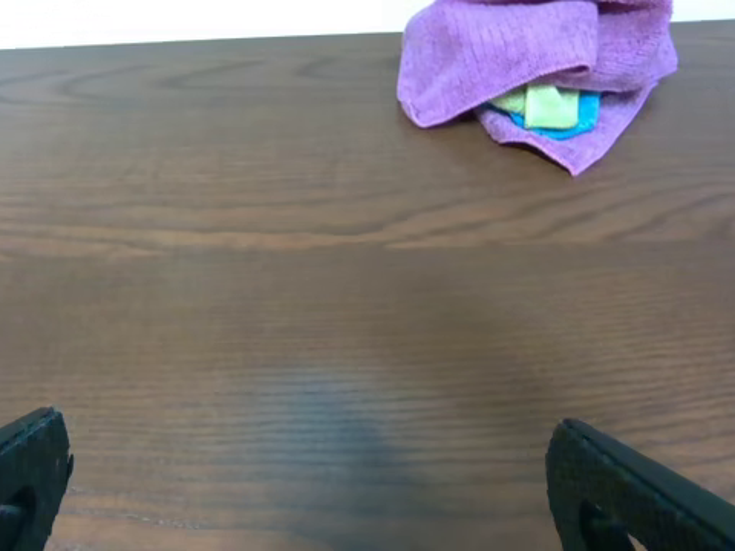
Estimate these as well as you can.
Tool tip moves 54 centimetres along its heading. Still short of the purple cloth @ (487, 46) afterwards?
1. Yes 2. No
2

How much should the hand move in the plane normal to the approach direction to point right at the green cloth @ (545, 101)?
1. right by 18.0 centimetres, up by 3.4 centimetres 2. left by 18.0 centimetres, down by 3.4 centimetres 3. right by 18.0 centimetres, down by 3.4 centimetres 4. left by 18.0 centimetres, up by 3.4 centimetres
1

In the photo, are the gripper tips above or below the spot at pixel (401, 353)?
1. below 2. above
1

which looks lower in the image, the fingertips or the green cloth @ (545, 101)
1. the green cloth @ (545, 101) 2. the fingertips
2

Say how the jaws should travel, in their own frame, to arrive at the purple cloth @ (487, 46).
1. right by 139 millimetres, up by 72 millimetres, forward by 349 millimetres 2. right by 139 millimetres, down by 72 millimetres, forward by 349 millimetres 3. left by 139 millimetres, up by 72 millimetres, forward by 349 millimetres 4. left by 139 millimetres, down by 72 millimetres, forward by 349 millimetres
1

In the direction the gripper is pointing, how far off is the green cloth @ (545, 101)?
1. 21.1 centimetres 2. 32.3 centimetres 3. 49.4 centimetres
2

